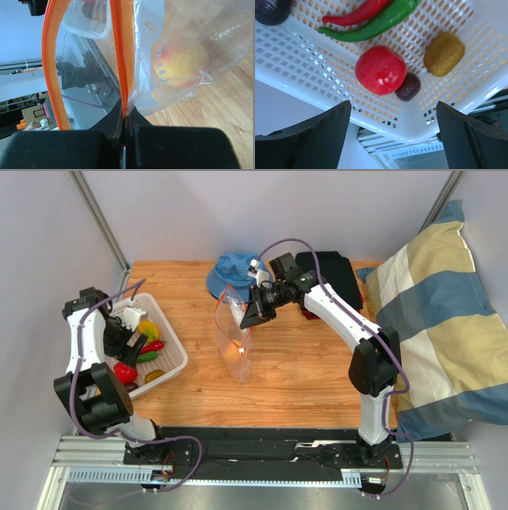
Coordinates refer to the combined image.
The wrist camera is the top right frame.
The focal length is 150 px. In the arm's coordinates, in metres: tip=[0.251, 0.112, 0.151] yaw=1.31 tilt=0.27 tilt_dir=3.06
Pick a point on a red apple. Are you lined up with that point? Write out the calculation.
Red apple: at (380, 70)
Spot straight below the gripper: (397, 65)
Gap right in the picture ~ -0.023 m
Gap up in the picture ~ -0.002 m
Picture right, in the arm's axes = (cos(yaw), sin(yaw)) = (cos(1.31), sin(1.31)) = (0.258, 0.966)
Picture up, in the arm's axes = (-sin(yaw), cos(yaw)) = (-0.966, 0.258)
Move = gap right * picture right + gap up * picture up = -0.023 * (0.258, 0.966) + (-0.002) * (-0.966, 0.258) = (-0.004, -0.023) m
Target = tip + move = (0.251, 0.112) + (-0.004, -0.023) = (0.247, 0.089) m
Distance to move = sqrt((-0.004)**2 + (-0.023)**2) = 0.023 m
Lined up (within 0.02 m)? 0.023 >= 0.02, so no
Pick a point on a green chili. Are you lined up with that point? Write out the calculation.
Green chili: at (383, 21)
Spot straight below the gripper: (397, 65)
Gap right in the picture ~ -0.022 m
Gap up in the picture ~ 0.053 m
Picture right, in the arm's axes = (cos(yaw), sin(yaw)) = (cos(1.31), sin(1.31)) = (0.258, 0.966)
Picture up, in the arm's axes = (-sin(yaw), cos(yaw)) = (-0.966, 0.258)
Move = gap right * picture right + gap up * picture up = -0.022 * (0.258, 0.966) + 0.053 * (-0.966, 0.258) = (-0.057, -0.008) m
Target = tip + move = (0.251, 0.112) + (-0.057, -0.008) = (0.194, 0.104) m
Distance to move = sqrt((-0.057)**2 + (-0.008)**2) = 0.058 m
Lined up (within 0.02 m)? 0.058 >= 0.02, so no
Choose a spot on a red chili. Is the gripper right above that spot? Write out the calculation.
Red chili: at (358, 12)
Spot straight below the gripper: (397, 65)
Gap right in the picture ~ -0.058 m
Gap up in the picture ~ 0.064 m
Picture right, in the arm's axes = (cos(yaw), sin(yaw)) = (cos(1.31), sin(1.31)) = (0.258, 0.966)
Picture up, in the arm's axes = (-sin(yaw), cos(yaw)) = (-0.966, 0.258)
Move = gap right * picture right + gap up * picture up = -0.058 * (0.258, 0.966) + 0.064 * (-0.966, 0.258) = (-0.077, -0.040) m
Target = tip + move = (0.251, 0.112) + (-0.077, -0.040) = (0.174, 0.072) m
Distance to move = sqrt((-0.077)**2 + (-0.040)**2) = 0.087 m
Lined up (within 0.02 m)? 0.087 >= 0.02, so no
